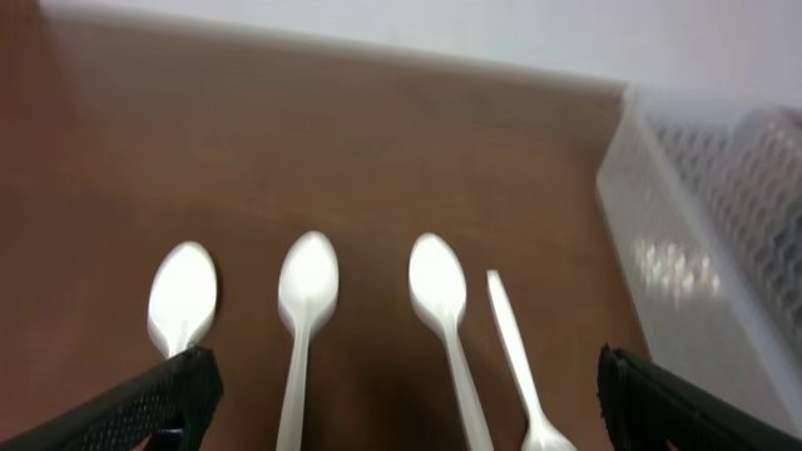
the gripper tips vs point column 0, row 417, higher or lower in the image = Higher
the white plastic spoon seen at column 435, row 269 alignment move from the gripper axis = Right: 2.2 centimeters; down: 7.8 centimeters
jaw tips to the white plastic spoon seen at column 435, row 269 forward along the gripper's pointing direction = 16.6 centimeters
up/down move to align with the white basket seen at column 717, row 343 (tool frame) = Down: 6.9 centimeters
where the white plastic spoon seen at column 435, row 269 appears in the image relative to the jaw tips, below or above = Above
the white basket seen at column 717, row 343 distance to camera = 20.1 centimeters
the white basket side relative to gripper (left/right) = Right
